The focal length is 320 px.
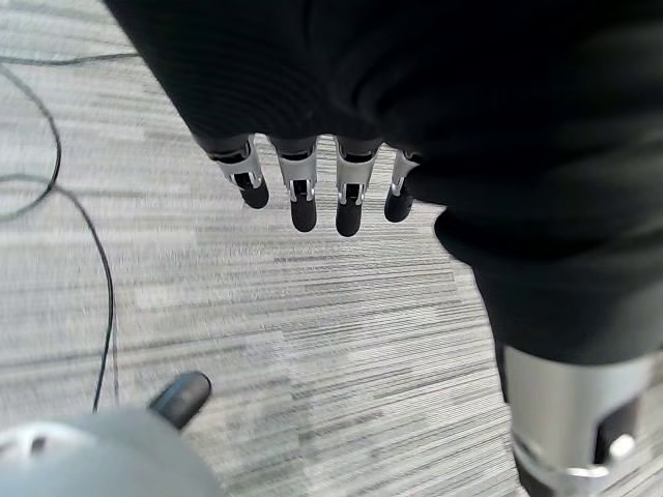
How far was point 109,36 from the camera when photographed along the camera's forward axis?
0.632m

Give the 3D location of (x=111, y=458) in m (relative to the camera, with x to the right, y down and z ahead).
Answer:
(-0.146, 0.123, 0.209)

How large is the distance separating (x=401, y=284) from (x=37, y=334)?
0.631 metres

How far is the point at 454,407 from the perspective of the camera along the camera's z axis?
2.240 ft

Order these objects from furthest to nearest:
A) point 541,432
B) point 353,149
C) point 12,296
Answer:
point 12,296 > point 353,149 > point 541,432

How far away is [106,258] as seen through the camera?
20.70 inches

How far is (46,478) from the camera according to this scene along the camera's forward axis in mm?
177

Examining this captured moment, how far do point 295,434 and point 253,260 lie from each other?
0.316m

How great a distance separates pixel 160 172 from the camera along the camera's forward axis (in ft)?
1.964

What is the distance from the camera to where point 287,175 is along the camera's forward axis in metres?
0.150

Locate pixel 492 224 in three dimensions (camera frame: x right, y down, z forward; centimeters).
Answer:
(2.7, -0.7, 5.6)

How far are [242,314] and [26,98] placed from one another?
53.1 centimetres

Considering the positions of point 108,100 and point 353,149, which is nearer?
point 353,149

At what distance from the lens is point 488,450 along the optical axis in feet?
2.243

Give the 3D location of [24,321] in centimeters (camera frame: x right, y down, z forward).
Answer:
(-45.0, 7.7, 46.3)

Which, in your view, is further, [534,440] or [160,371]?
[160,371]

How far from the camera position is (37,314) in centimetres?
47.1

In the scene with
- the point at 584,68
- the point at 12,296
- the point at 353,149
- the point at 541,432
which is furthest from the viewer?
the point at 12,296

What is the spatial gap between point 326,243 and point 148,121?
408mm

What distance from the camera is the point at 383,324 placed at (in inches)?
26.58

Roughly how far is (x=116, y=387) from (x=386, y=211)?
0.504 metres

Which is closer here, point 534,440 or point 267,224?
point 534,440

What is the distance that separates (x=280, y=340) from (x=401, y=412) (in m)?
0.278
